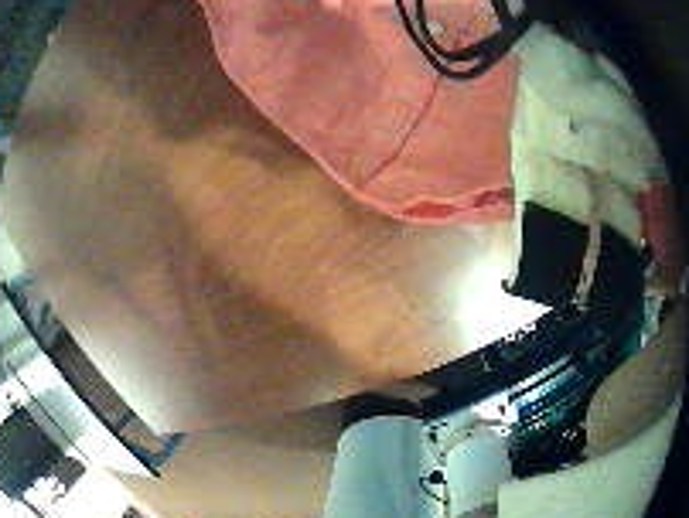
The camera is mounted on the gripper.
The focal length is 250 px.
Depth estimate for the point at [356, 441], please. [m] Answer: About 1.011m.
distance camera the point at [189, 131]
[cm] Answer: About 18.9cm.
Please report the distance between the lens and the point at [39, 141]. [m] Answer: About 0.173m.
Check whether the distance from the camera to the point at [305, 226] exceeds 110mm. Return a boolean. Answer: True
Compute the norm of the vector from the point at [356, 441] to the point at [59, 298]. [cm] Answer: About 122.2cm.
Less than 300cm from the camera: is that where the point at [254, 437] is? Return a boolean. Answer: True
